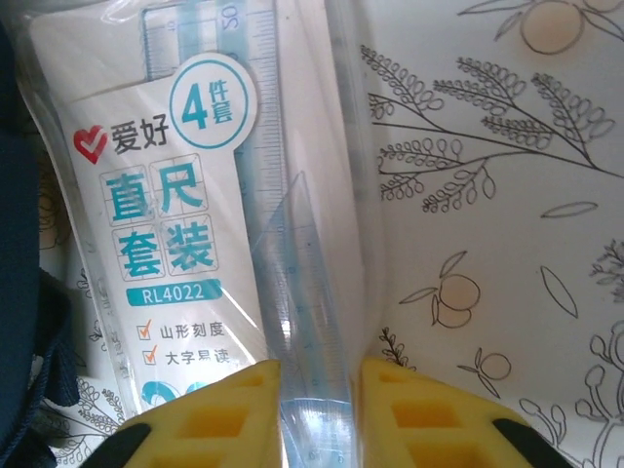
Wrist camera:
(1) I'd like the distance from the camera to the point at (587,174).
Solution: 8.1 centimeters
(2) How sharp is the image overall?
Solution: Slightly soft and hazy
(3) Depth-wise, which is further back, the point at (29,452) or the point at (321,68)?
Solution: The point at (29,452)
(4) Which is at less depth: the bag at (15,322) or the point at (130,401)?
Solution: The bag at (15,322)
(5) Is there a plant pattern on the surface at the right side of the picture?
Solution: Yes, it has line drawings of leafy branches and round fruit.
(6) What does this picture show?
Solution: Yellow gripper fingers are at a clear plastic packet of rulers with a white and teal Chinese label, lying on a white surface printed with plants.
